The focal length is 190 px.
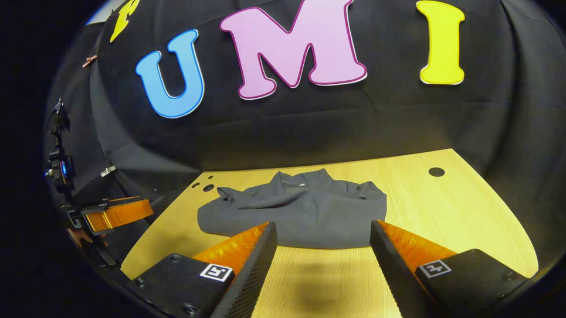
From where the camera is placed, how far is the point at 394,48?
0.33m

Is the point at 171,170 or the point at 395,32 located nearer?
the point at 395,32

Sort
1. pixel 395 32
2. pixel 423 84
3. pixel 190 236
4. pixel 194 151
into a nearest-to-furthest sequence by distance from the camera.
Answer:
pixel 395 32
pixel 423 84
pixel 190 236
pixel 194 151

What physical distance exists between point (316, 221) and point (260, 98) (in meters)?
0.39

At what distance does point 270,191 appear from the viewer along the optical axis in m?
0.59

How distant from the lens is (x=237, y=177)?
0.75 metres

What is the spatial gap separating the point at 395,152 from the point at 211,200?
67.6 centimetres

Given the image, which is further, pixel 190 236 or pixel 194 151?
pixel 194 151

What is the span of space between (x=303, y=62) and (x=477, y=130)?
647mm

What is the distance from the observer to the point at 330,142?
1.883 ft

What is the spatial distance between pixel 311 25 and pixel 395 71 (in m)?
0.25

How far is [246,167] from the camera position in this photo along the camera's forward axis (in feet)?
2.48

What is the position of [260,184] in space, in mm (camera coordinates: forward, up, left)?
(659, -103, 80)

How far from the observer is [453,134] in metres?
0.45

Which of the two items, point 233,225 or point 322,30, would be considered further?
point 233,225

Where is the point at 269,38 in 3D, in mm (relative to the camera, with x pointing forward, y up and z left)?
(378, 332, 49)

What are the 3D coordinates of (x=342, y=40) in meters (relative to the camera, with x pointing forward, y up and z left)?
(0.346, 0.318, -0.127)

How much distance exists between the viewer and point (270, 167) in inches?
28.72

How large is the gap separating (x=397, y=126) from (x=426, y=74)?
8.13 inches

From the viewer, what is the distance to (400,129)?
0.49 meters

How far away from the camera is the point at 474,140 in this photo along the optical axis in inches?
15.82

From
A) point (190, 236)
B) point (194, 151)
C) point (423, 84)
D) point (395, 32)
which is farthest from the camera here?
point (194, 151)

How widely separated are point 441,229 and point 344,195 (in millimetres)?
271
